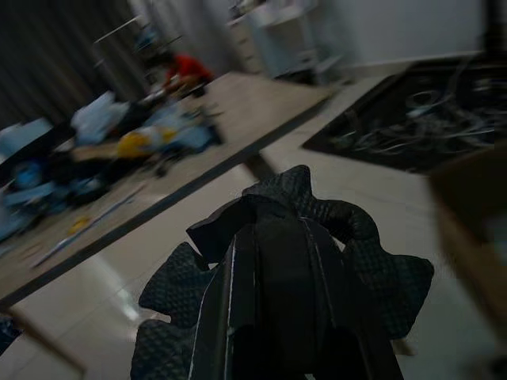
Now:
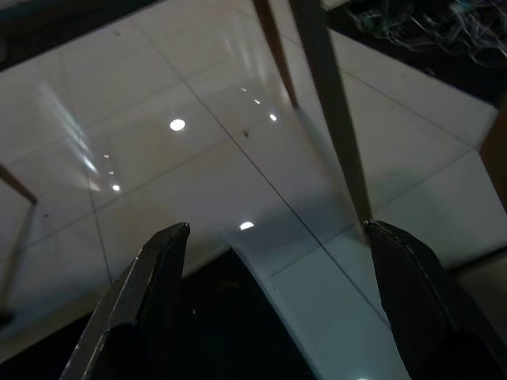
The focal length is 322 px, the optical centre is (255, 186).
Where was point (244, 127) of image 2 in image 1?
hidden
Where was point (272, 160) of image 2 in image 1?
hidden
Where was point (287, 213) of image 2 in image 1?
hidden
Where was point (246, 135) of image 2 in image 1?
hidden
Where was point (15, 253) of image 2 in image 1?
out of view
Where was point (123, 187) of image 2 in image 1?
hidden
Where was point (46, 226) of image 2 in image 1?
out of view
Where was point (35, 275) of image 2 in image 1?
out of view
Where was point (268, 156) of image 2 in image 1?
hidden
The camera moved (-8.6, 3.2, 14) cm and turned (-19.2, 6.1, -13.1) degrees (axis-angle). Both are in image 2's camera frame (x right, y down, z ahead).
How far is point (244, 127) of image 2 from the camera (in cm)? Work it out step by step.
In image 1: hidden, so can't triangulate
Depth by eye ≈ 112.7 cm
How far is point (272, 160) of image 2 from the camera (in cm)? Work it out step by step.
In image 1: hidden, so can't triangulate
Depth by eye ≈ 100.0 cm
